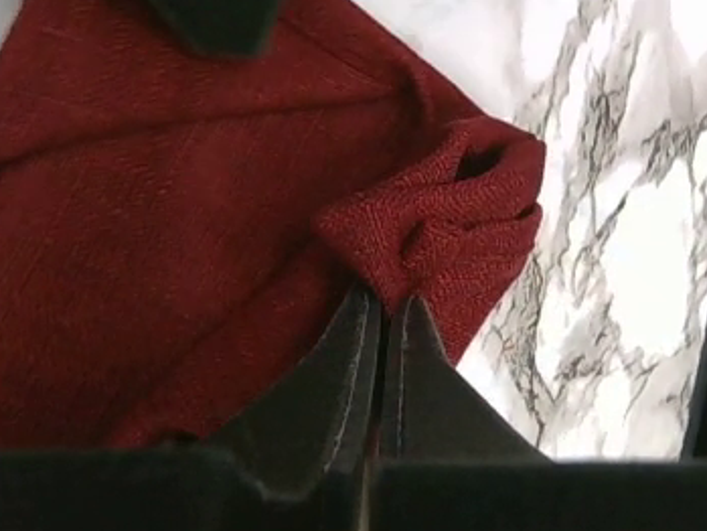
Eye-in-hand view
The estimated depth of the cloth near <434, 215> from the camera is 14.6cm.
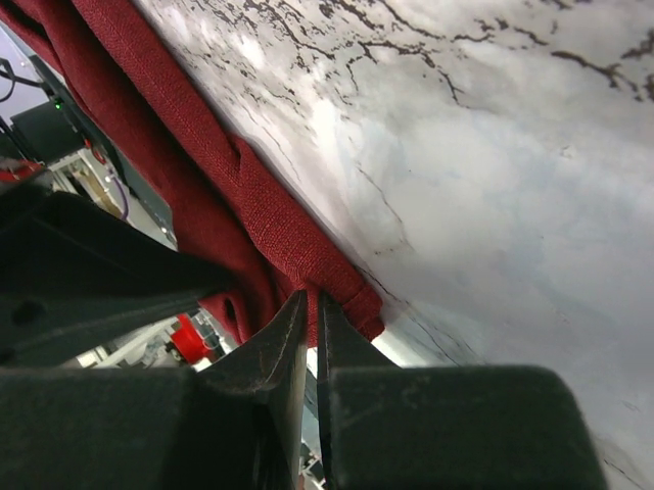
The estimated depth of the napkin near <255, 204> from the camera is 13.5cm.
